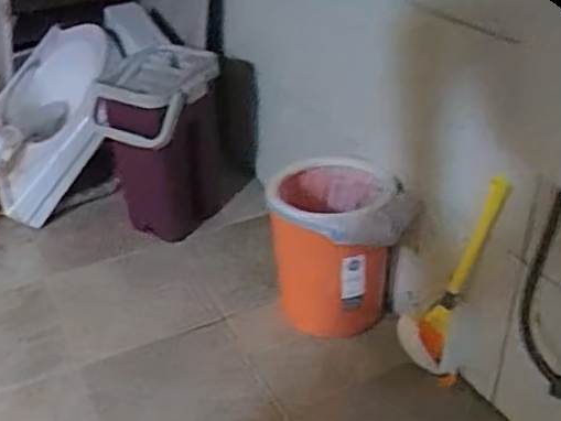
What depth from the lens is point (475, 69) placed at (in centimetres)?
109.0

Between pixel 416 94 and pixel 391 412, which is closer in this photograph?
pixel 391 412

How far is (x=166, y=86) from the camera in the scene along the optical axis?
59.52 inches

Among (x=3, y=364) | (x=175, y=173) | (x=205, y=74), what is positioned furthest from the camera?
(x=175, y=173)

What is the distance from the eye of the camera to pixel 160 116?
1407mm

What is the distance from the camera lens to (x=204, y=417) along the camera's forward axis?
3.872 feet

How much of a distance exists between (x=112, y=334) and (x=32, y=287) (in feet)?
0.790

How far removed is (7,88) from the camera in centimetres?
194.9

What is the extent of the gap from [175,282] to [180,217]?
0.901 ft

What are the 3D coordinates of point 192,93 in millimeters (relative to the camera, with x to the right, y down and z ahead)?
(-190, -253, 1483)

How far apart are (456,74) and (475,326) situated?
402 millimetres

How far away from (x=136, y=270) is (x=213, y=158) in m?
0.329

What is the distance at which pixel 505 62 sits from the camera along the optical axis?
40.65 inches

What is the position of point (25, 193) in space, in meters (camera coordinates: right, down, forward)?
(-0.623, -0.042, 1.668)

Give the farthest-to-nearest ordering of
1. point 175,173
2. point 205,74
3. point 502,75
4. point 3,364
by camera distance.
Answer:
point 175,173 > point 205,74 > point 3,364 > point 502,75

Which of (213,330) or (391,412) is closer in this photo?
(391,412)

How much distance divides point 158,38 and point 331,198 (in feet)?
1.813

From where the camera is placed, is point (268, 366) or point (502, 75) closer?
point (502, 75)

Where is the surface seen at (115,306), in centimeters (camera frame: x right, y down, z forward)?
(-34.5, 20.1, 142.9)

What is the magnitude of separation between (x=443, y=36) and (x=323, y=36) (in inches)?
13.61

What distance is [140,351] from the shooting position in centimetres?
131.2

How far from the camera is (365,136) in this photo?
60.66 inches

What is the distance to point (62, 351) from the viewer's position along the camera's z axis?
1.286 meters
